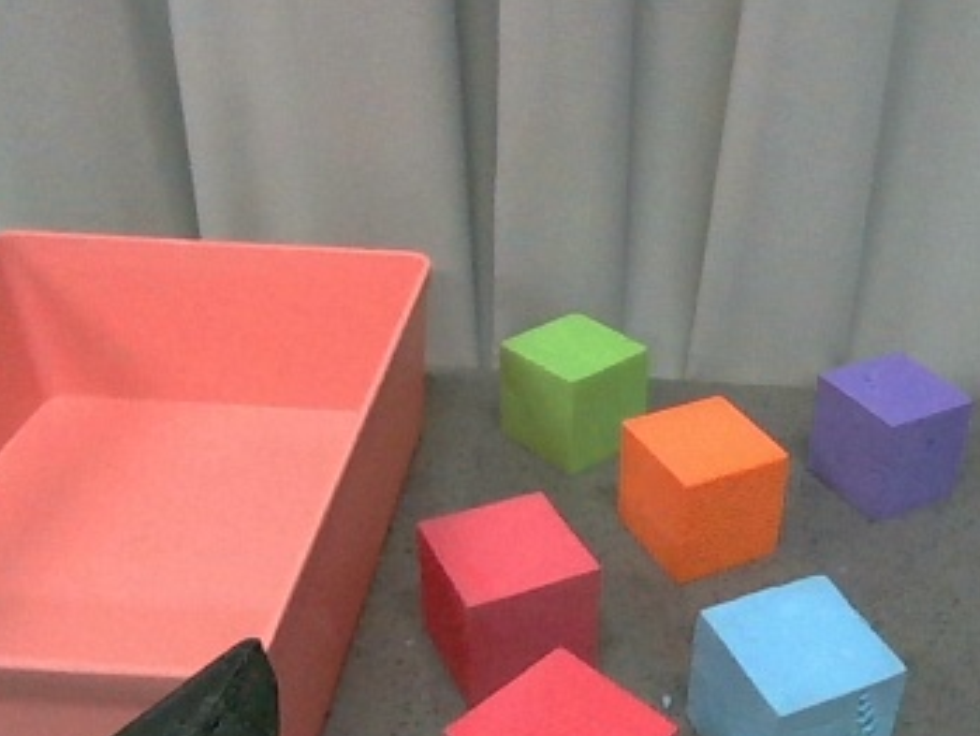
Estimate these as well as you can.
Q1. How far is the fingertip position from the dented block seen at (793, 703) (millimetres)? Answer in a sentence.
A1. That's about 316mm.

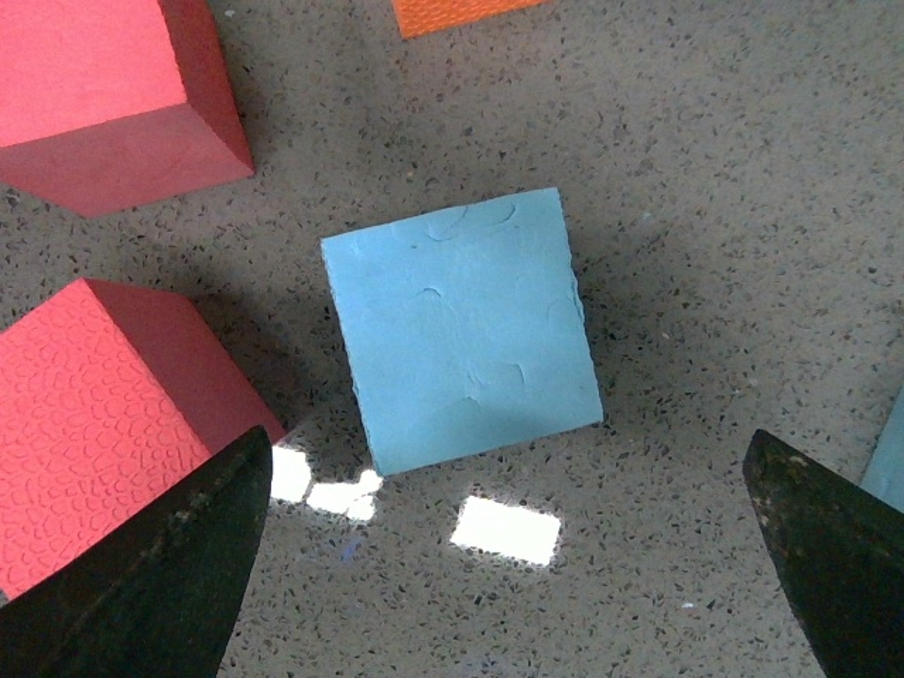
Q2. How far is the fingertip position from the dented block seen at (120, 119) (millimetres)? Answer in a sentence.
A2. That's about 118mm.

